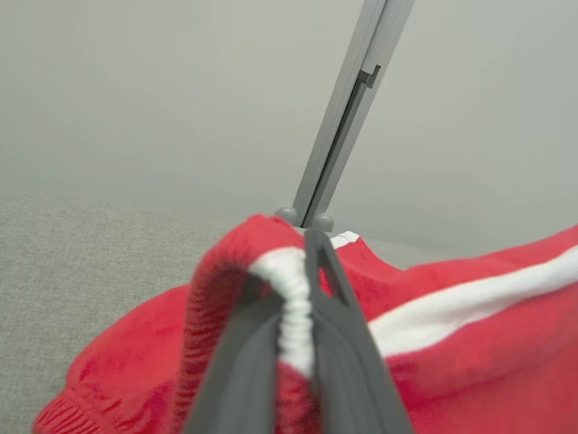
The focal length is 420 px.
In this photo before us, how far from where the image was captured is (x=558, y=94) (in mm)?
675

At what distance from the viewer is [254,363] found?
0.217 ft

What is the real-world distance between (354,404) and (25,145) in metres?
0.655

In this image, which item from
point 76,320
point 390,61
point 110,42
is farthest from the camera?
point 390,61

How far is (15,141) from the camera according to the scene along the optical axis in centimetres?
58.0

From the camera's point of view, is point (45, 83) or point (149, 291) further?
point (45, 83)

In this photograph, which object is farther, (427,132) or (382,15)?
(427,132)

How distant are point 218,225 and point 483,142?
532mm

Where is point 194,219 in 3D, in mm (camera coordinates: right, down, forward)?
(-83, 3, 372)

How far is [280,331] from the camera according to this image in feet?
0.238

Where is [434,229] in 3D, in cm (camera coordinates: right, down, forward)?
(28.1, 2.5, 78.7)

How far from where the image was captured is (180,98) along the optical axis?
585 millimetres

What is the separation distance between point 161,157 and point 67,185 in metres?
0.143

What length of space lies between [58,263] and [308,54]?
1.455 ft

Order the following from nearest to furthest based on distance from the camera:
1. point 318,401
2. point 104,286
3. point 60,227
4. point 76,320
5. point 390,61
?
1. point 318,401
2. point 76,320
3. point 104,286
4. point 60,227
5. point 390,61

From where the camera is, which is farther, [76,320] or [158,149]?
[158,149]

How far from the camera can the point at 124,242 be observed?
0.308 meters

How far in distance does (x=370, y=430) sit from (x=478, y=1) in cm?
67.4

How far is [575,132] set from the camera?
71.9cm

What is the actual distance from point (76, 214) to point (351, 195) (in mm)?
480

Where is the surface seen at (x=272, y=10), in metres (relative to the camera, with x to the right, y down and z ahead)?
(-0.021, -0.271, 0.546)

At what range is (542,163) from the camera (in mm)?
744

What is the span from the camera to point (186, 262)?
304 mm
